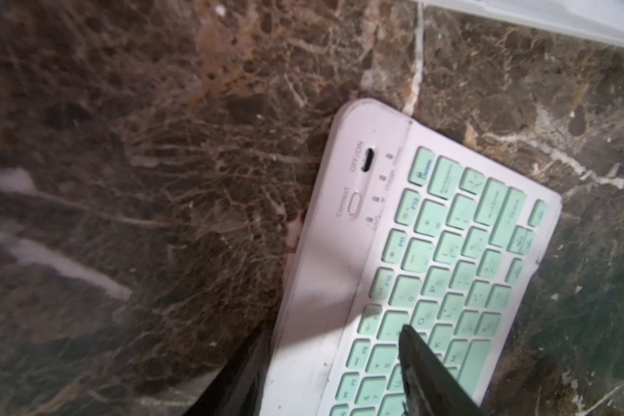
Input: Follow the gripper's pointing line: does it get within 1 in of the green keypad near (x=434, y=212)?
Output: No
Input: how far from the mint-green keypad near (x=446, y=177) are the gripper tips right now
Output: 3.2 in
Input: Forward distance along the tool axis, fingertips to the green keypad near (x=434, y=212)?
Output: 1.4 in
